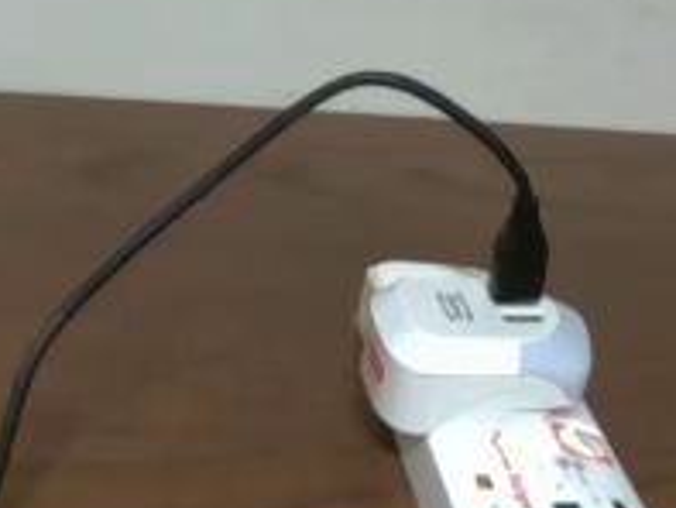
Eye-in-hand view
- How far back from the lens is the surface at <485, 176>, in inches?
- Around 22.9 inches
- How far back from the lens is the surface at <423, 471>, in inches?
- Around 13.7 inches
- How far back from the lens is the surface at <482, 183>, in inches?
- Around 22.5 inches
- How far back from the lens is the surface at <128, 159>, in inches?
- Around 21.4 inches
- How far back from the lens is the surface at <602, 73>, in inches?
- Around 25.7 inches
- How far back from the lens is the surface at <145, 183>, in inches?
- Around 20.6 inches
